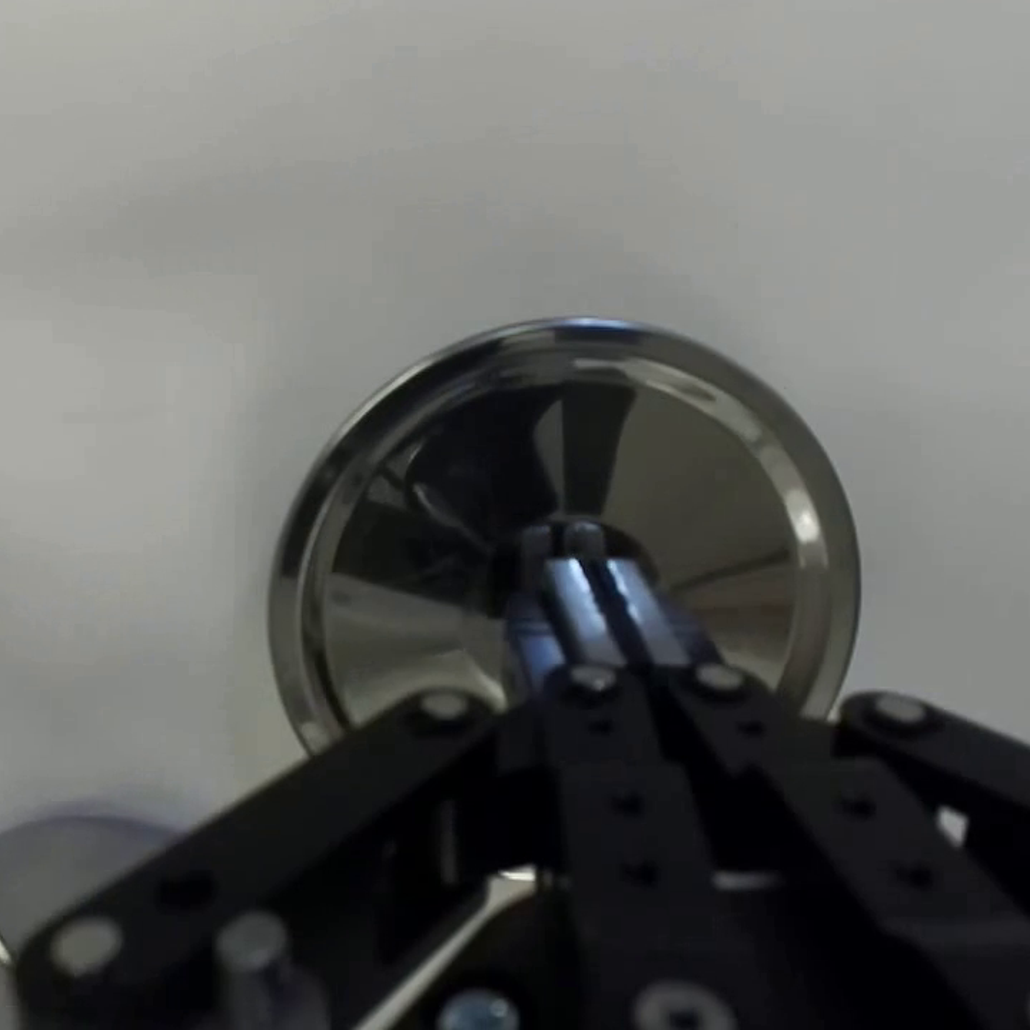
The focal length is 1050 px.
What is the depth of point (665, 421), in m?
0.176
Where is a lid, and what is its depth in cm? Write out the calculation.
Location: (717, 502)
Endpoints: (277, 545), (848, 505)
Apparent size = √((848 - 277)² + (545 - 505)²) = 572 px
Real size ≈ 9.9 cm
Distance from the camera = focal length · real size / apparent size = 1050 · 9.9 / 572 = 18.2 cm
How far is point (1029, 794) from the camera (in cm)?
10.7
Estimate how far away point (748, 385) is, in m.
0.174
